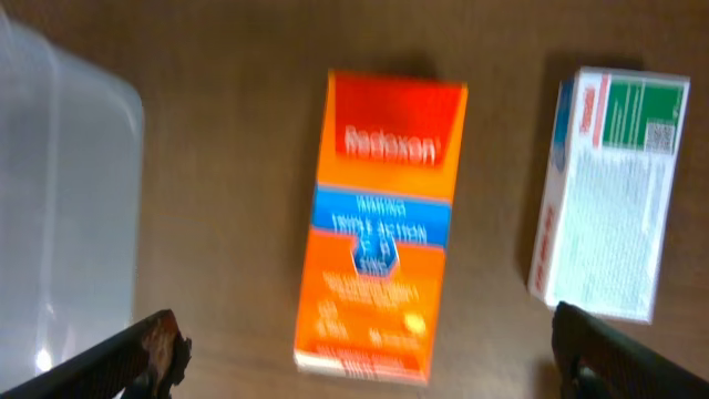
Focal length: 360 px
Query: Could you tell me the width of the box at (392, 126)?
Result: 67 mm
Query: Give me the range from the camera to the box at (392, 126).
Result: 176 mm
